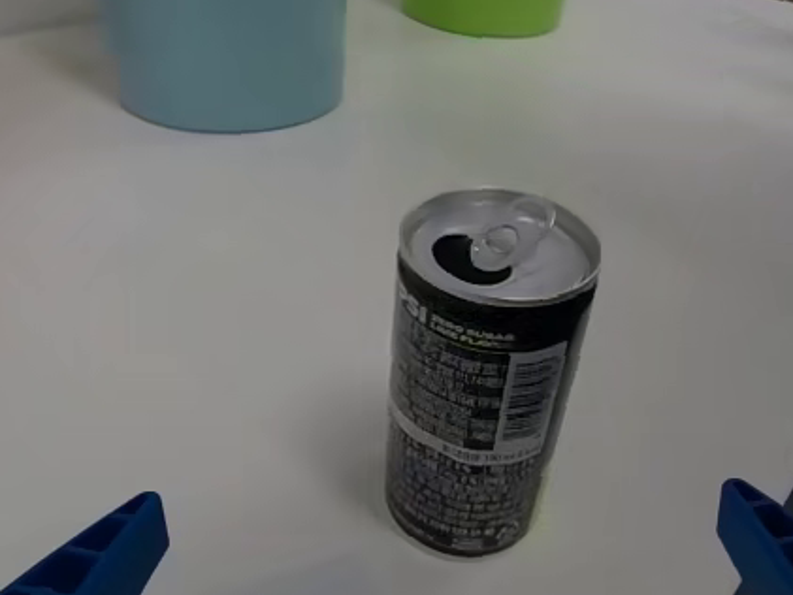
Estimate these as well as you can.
The width of the can is 49 mm.
In the real world, the longest dimension of the can is about 111 mm.
